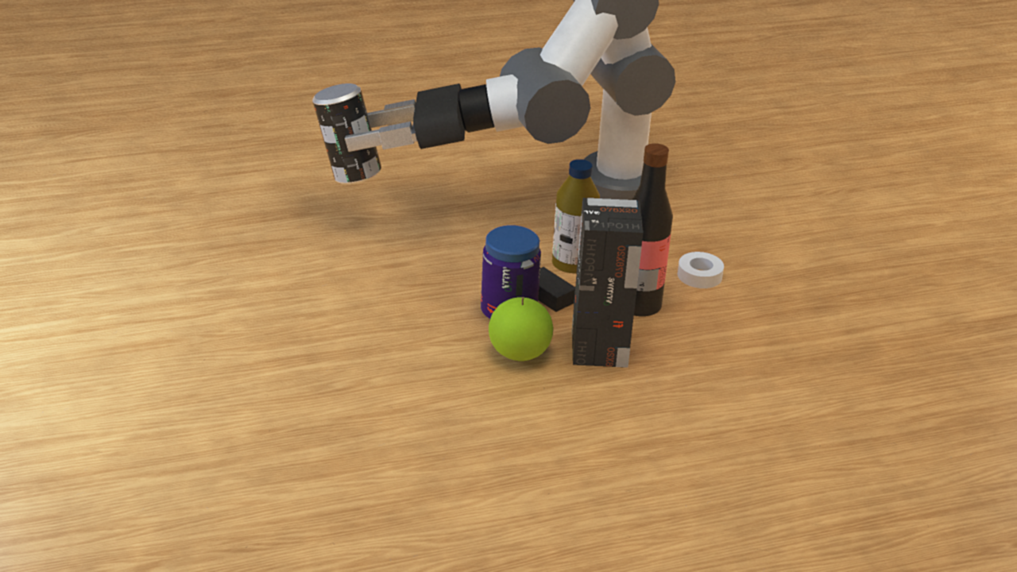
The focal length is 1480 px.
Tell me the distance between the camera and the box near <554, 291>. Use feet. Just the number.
6.3
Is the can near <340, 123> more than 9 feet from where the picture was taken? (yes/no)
No
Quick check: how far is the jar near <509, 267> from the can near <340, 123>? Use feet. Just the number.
1.0
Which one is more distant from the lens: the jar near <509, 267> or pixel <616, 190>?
pixel <616, 190>
